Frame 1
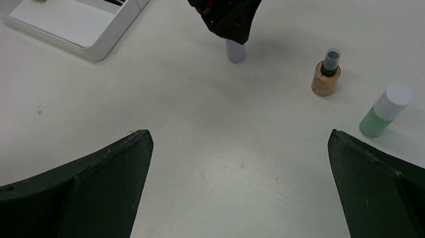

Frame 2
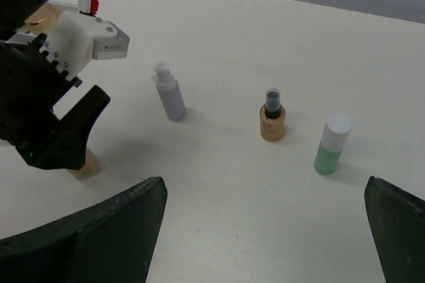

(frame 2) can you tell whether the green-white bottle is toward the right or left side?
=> Right.
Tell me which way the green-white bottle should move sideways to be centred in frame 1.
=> Left.
